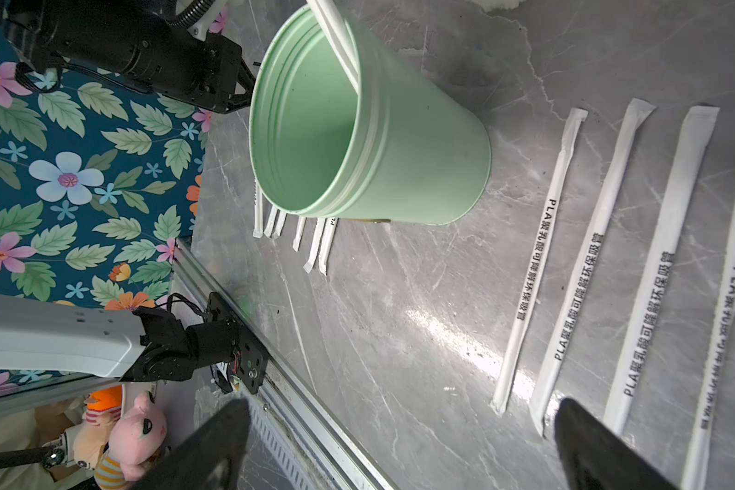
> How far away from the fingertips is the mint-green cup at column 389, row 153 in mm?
116
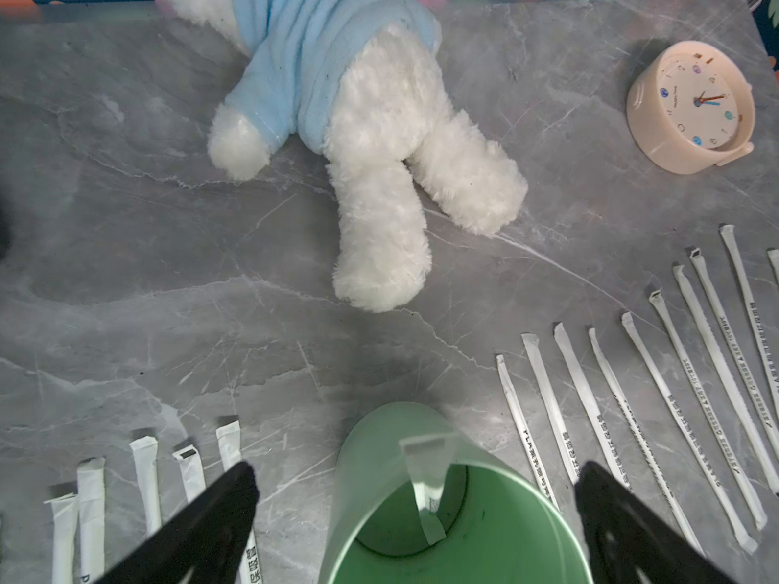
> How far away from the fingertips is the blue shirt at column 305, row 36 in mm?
232
